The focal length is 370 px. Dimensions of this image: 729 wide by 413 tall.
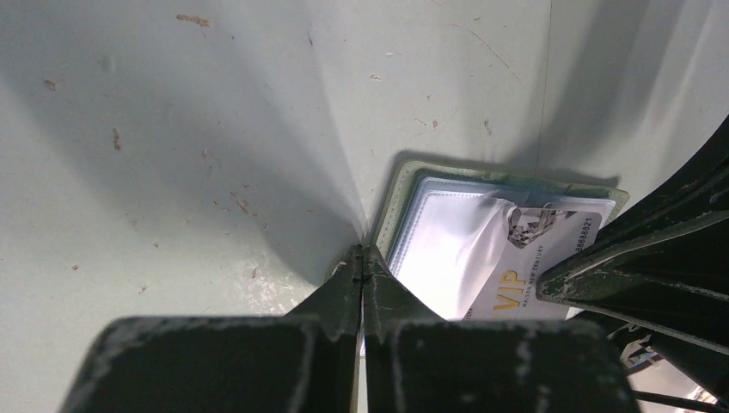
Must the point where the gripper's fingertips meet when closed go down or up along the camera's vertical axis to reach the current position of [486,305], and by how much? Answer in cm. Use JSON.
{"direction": "down", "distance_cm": 3.2}

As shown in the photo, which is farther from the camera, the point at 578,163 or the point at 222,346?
the point at 578,163

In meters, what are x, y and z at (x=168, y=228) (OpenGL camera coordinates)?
(-0.062, -0.007, -0.115)

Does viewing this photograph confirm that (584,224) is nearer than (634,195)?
Yes

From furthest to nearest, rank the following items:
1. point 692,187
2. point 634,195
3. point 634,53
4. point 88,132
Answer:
point 634,195 > point 634,53 > point 692,187 > point 88,132

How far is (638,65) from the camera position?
0.171 m

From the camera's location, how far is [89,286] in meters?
0.113

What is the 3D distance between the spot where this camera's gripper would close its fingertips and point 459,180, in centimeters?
5.1

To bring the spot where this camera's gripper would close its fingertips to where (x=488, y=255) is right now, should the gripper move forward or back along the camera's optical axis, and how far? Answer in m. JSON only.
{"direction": "forward", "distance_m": 0.030}

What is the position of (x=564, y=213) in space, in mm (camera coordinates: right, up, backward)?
(90, -3, -168)

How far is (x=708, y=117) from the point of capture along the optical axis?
0.721ft

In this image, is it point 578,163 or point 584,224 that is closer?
point 584,224

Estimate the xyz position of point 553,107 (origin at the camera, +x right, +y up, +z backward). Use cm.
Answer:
(8.1, 4.3, -16.0)

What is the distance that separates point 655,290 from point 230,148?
0.586ft

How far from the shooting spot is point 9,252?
0.326 ft

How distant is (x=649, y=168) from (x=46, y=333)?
296 millimetres

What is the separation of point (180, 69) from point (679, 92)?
0.781 feet

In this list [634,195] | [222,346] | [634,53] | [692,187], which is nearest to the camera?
[222,346]

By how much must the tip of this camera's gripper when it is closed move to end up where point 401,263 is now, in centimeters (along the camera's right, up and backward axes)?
(1.7, -0.6, -1.5)

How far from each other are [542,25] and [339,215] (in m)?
0.104

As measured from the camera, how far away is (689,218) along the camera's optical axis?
13.6cm

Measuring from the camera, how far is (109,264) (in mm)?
112

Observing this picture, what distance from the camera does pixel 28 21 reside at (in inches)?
3.14

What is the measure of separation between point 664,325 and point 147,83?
211 millimetres

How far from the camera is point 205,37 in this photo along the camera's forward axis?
94 mm

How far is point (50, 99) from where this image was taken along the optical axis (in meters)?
0.087

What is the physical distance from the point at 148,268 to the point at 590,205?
0.209m
